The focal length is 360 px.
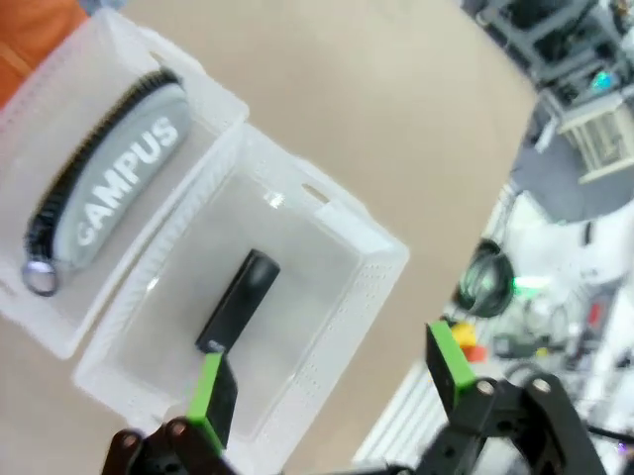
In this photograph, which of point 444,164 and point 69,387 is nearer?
point 69,387

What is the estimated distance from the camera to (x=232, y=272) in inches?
14.77

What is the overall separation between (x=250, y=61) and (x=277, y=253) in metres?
0.239

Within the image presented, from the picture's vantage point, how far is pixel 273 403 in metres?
0.376

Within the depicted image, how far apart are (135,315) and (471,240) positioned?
1.458 ft

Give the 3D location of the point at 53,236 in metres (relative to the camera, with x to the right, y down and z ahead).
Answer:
(-0.222, -0.006, 0.246)

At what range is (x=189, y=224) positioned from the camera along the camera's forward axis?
14.31 inches

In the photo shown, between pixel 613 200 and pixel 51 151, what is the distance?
10.576ft

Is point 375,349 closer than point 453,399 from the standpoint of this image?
No

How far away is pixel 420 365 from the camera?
1.946 ft

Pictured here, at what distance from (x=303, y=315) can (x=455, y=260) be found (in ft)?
0.747

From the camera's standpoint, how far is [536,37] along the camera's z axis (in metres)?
1.409

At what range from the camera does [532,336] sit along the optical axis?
0.679 metres

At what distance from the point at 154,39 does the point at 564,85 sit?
241.6 cm

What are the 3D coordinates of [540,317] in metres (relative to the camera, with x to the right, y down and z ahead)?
(0.500, 0.166, 0.686)

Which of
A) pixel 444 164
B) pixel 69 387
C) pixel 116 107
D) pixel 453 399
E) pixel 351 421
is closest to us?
pixel 453 399

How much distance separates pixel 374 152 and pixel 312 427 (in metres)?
0.349

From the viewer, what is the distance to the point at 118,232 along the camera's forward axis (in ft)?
1.107

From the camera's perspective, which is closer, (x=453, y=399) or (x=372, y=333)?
(x=453, y=399)

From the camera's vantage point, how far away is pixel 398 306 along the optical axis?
0.440 metres

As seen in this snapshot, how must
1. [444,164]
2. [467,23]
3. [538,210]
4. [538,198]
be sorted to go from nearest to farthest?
[444,164] < [467,23] < [538,210] < [538,198]

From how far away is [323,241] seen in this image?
0.411m

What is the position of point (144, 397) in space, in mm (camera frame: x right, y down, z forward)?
(-177, 158, 315)
